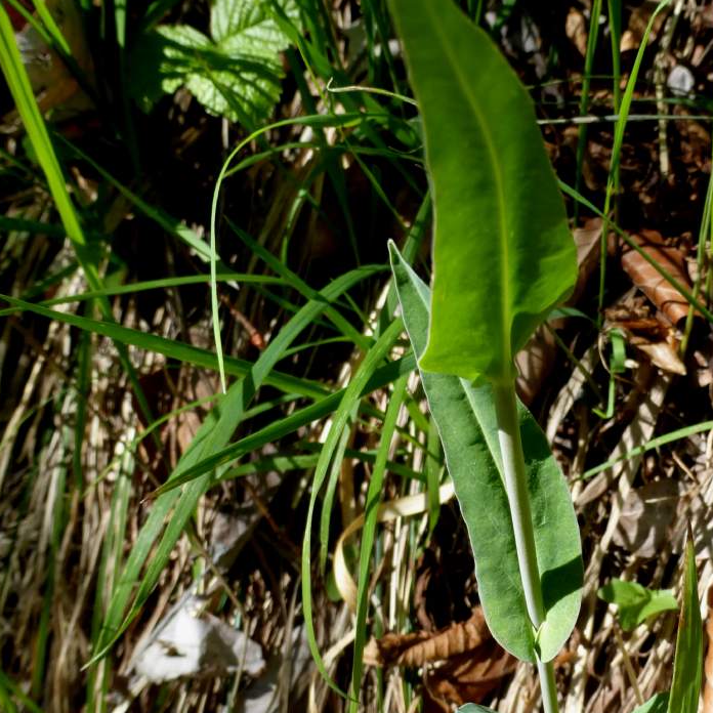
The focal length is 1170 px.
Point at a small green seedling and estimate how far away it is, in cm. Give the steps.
Pixel: (635, 602)
Endpoints: (598, 594), (676, 607)
Apparent size = sqrt((676 - 598)**2 + (607 - 594)**2) = 79 px
Actual size ~ 2.1 cm
Depth = focal length * actual size / apparent size = 1170 * 2.1 / 79 = 31.1 cm
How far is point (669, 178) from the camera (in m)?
0.35
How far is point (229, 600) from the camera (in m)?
0.38
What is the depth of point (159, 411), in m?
0.40
